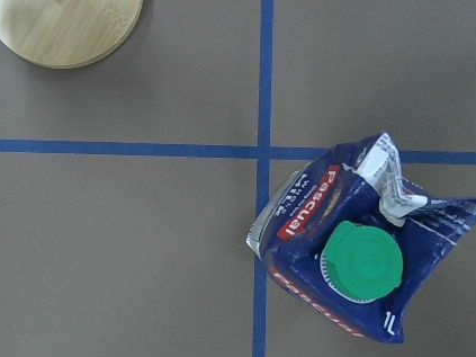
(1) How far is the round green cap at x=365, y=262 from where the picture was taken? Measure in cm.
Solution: 21.6
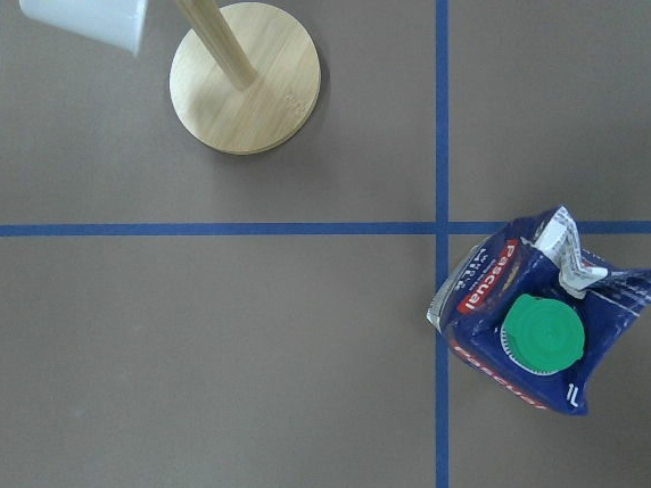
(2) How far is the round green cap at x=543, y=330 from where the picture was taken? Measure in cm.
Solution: 22.1
